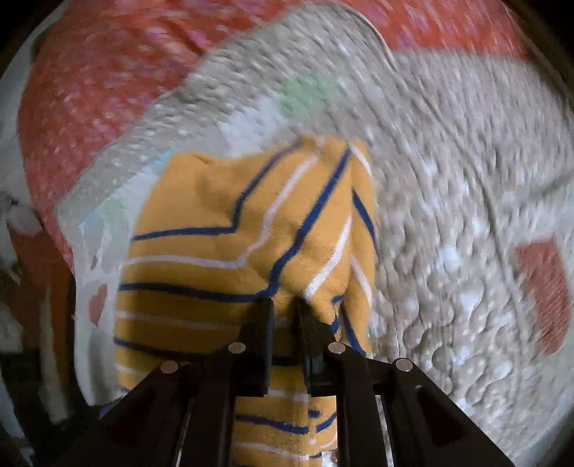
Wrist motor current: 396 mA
Say the depth of the point at column 452, row 172. I need it in metres. Round it.
0.12
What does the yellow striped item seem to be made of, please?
Soft woven or knitted fabric
What's the camera's distance to the point at column 272, row 250 in metres? Round it.
0.11
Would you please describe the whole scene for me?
A folded yellow cloth with navy and white stripes lies on a mostly white quilted cover that has red patches. Dark gripper fingers reach in from the bottom of the view, in front of the cloth.
Need depth of the point at column 248, row 435 from the camera. I need it in metres. Round it.
0.09
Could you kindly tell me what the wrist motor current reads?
396 mA
Is it the spot at column 251, row 230 or the point at column 250, row 161 that's closer to the camera?
spot at column 251, row 230
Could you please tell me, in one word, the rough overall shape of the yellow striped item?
Rectangular
